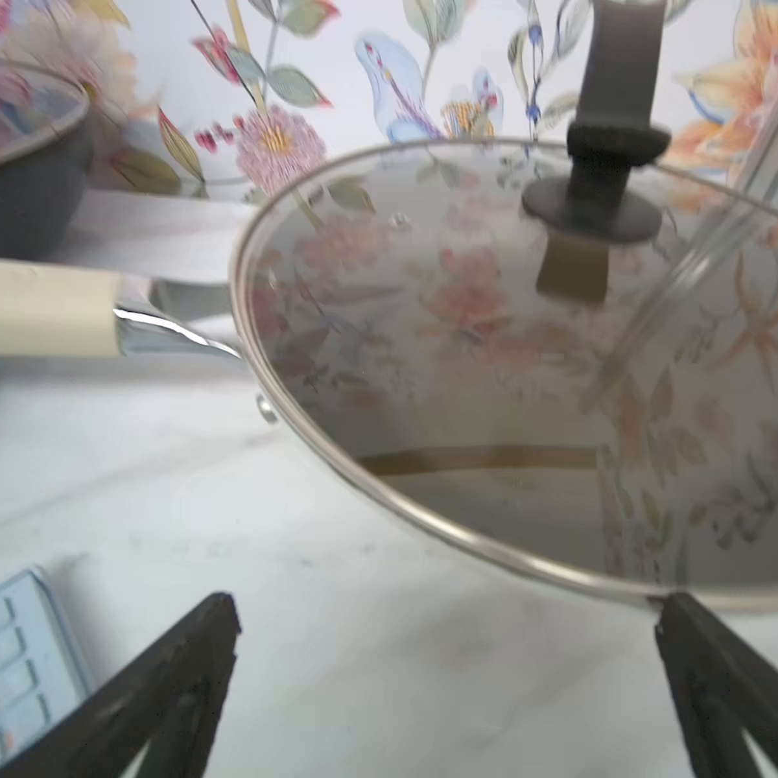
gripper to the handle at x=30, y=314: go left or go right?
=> left
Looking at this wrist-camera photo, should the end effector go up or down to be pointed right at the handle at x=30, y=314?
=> up
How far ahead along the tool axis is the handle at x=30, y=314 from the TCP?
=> 6.8 cm
